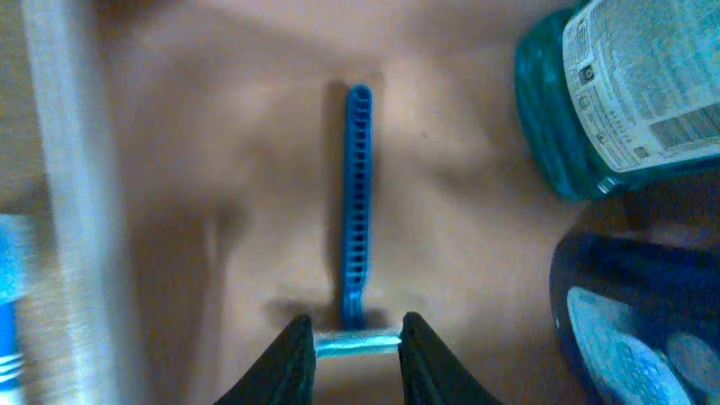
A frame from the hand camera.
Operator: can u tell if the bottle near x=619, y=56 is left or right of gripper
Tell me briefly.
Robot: Going by the photo, right.
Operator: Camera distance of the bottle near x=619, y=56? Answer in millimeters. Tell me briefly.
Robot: Somewhere near 112 mm.
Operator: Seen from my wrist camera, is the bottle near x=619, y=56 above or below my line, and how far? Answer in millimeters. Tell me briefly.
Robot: Approximately 64 mm up.
